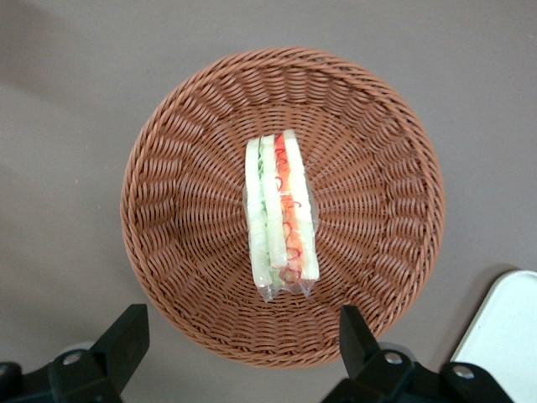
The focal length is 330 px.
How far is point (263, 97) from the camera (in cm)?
31.9
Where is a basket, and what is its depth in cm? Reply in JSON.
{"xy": [185, 209], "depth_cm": 33.9}
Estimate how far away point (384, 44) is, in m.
0.332
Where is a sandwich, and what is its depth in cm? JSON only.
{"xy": [281, 214], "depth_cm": 24.1}
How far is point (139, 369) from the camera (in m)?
0.367
